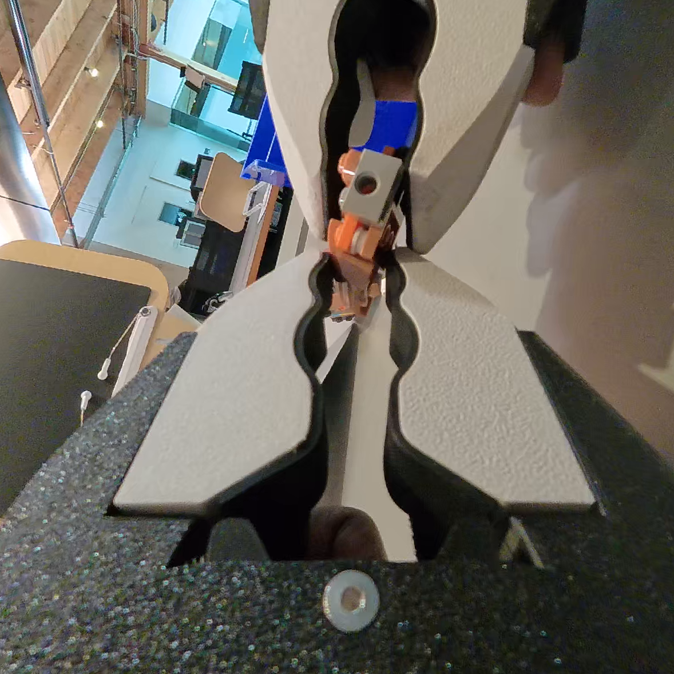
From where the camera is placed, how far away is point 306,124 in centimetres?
11.8

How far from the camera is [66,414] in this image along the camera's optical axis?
565mm

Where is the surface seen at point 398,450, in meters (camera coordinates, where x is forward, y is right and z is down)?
(0.073, 0.010, 0.017)

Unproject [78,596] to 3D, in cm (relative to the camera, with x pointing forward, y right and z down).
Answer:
(5.9, -3.0, 3.0)

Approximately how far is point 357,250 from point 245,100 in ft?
11.631

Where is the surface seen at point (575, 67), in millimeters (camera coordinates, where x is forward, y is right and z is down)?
(176, 99, -112)

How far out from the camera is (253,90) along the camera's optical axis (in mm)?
3175

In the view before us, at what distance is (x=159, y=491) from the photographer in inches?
2.71

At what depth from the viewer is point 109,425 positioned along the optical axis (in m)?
0.078

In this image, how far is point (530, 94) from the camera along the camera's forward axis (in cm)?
13.1

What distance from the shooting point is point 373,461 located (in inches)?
10.27

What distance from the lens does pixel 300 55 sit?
0.116 meters

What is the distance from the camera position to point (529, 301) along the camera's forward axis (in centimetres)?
17.1
